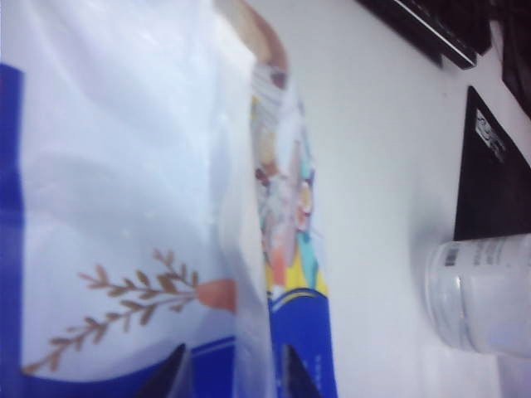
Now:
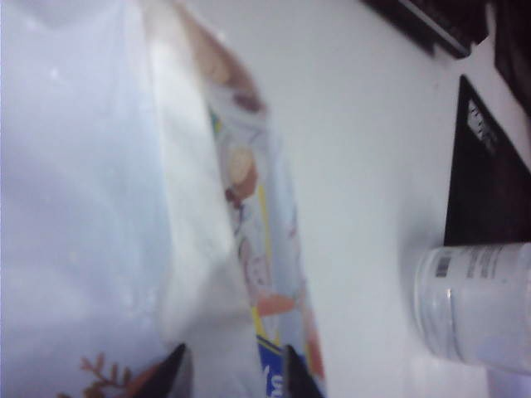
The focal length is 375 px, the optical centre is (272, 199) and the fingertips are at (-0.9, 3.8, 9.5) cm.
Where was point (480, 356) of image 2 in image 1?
[493, 342]
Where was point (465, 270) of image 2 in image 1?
[472, 259]
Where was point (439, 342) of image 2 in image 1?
[450, 329]
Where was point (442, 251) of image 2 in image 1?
[451, 244]
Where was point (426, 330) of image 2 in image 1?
[438, 319]
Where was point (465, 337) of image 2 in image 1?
[477, 324]
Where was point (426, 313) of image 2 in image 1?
[436, 304]
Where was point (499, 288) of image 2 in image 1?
[505, 274]
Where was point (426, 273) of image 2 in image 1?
[435, 265]
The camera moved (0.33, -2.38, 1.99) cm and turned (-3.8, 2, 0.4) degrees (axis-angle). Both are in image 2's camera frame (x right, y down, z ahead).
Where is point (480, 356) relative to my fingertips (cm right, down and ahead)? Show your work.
In image 1: (493, 342)
Lens distortion: small
Without the rotation = (493, 342) rotated by (3.8, -2, -0.4) degrees = (472, 310)
Disparity in y = 310 - 356 = -46 px
Pixels from centre = 310 - 199 = 111 px
Depth = (focal length * move down - pixels from centre * move ahead) / disparity = (375 * (-2.38) - 111 * 1.99) / (-46) = (-892.5 - 220.89) / (-46) = -1113.39 / (-46) = 24.2 cm
Right of the camera = (x - centre x) * depth / focal length = (480 - 272) * 24.2 / 375 = 13.4 cm
Down from the camera = (y - centre y) * depth / focal length = (356 - 199) * 24.2 / 375 = 10.1 cm
From the fingertips = (right, down, depth) - fingertips = (13.4, 10.1, 24.2) - (-0.9, 3.8, 9.5) = (14.3, 6.3, 14.7) cm
Would closing now pinch that exact spot? no
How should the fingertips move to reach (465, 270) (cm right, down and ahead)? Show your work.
In image 1: (472, 259)
Lens distortion: small
Without the rotation = (472, 259) rotated by (3.8, -2, -0.4) degrees = (454, 232)
Disparity in y = 232 - 270 = -38 px
Pixels from centre = 232 - 199 = 33 px
Depth = (focal length * move down - pixels from centre * move ahead) / disparity = (375 * (-2.38) - 33 * 1.99) / (-38) = (-892.5 - 65.67) / (-38) = -958.17 / (-38) = 25.2 cm
Right of the camera ~ 12.8 cm
Down from the camera ~ 4.7 cm
From the fingertips = (right, down, depth) - fingertips = (12.8, 4.7, 25.2) - (-0.9, 3.8, 9.5) = (13.7, 0.9, 15.7) cm
Would closing now pinch that exact spot? no
